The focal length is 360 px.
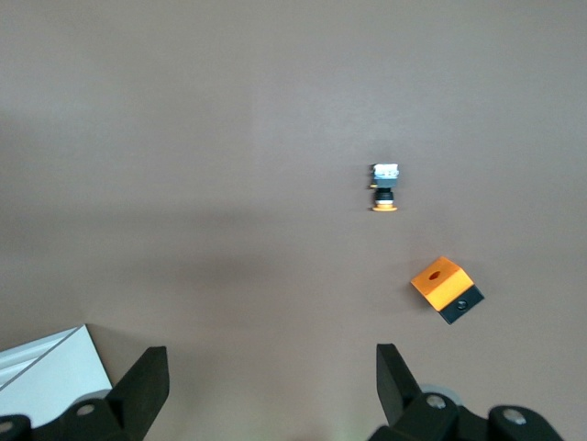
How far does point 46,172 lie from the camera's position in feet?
1.93

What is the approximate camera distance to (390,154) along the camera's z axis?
1.924 ft

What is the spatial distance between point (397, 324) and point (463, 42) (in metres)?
0.48

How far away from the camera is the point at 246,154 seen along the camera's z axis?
586mm

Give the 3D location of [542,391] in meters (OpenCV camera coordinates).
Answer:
(0.466, 0.320, 0.663)

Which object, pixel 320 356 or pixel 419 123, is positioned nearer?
pixel 419 123

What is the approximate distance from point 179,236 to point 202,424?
0.37 m

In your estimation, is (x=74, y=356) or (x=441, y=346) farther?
(x=441, y=346)

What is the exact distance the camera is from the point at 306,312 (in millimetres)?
635

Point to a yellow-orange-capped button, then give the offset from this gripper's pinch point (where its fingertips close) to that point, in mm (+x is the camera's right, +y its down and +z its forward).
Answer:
[384, 188], offset (155, -114, 413)

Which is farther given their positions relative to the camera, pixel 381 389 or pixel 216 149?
pixel 216 149

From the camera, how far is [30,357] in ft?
1.93

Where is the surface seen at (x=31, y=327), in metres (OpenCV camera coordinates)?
(-0.477, 0.191, 0.635)

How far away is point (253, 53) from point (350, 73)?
15.7cm

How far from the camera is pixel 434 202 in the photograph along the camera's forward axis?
0.60 m

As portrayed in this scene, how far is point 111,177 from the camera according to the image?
0.59 metres

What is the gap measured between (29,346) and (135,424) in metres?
0.67

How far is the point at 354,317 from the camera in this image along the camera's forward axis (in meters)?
0.64
